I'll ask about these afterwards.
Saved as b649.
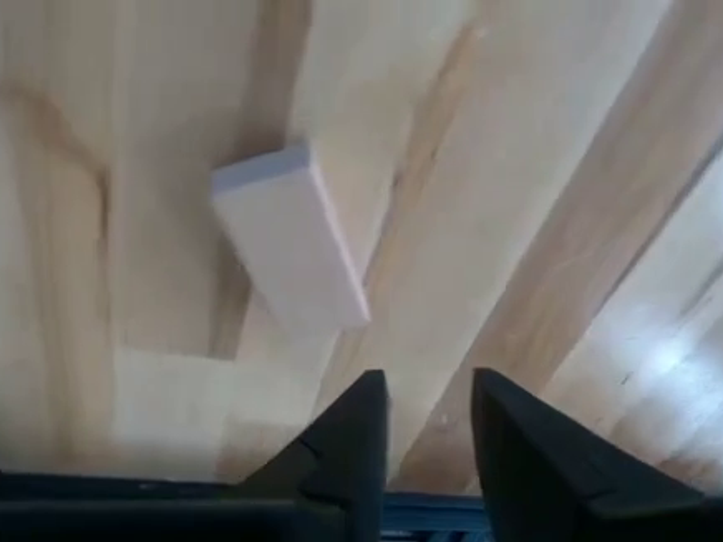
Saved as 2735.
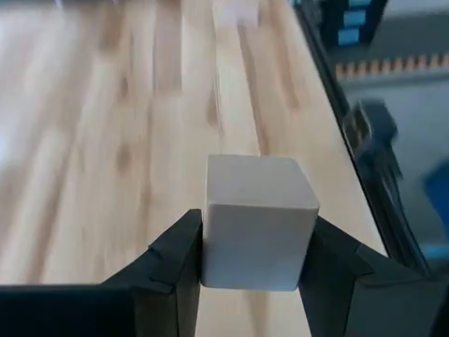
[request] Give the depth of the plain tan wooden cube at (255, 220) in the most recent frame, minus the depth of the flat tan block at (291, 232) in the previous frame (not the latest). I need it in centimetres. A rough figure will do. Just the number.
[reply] -10
